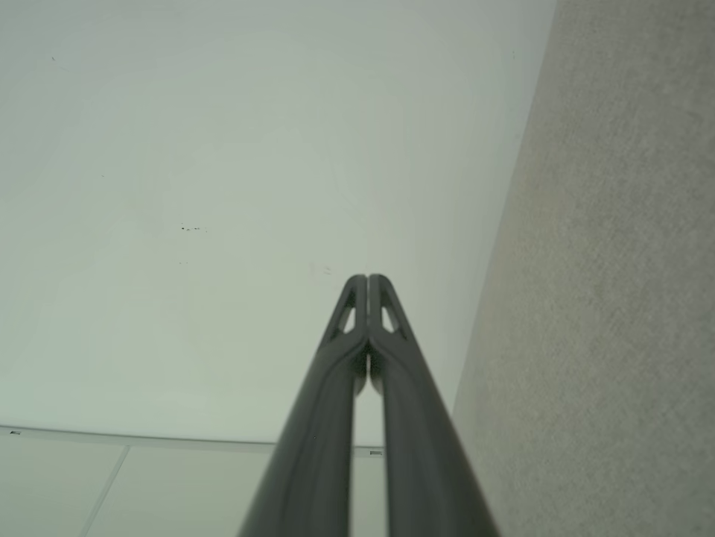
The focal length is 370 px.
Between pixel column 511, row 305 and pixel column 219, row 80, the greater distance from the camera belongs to pixel column 219, row 80.
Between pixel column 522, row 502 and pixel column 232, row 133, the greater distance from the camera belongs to pixel column 232, row 133.
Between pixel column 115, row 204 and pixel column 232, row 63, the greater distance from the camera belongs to pixel column 115, row 204.
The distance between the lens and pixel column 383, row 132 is 48 cm.
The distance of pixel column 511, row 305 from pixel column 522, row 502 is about 16 cm.
